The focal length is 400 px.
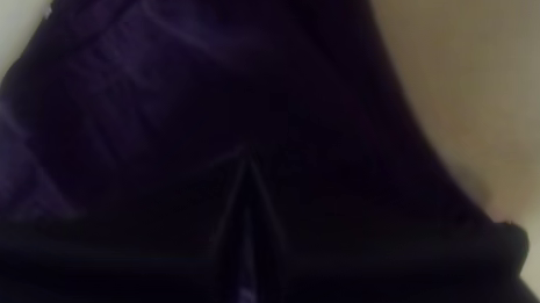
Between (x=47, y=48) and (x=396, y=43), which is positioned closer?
(x=396, y=43)

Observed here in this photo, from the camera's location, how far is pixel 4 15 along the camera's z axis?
21.6cm

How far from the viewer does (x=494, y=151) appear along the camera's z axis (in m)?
0.156

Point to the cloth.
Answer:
(203, 51)

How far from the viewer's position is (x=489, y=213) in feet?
0.556

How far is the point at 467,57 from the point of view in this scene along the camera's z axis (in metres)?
0.142

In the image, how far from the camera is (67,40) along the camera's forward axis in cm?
16.7

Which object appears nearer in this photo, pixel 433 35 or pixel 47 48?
pixel 433 35

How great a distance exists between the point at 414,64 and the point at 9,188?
0.262 m

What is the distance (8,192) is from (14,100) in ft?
0.290

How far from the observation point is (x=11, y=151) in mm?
219

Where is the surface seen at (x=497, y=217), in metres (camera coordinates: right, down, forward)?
(0.108, 0.037, 0.169)

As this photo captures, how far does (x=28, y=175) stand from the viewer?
21.8 centimetres

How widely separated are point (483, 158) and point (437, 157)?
2.6cm

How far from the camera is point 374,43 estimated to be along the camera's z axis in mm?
149

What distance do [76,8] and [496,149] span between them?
0.655 ft

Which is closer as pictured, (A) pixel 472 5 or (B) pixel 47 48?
(A) pixel 472 5

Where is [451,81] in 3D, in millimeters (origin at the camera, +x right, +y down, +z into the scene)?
(74, -25, 149)
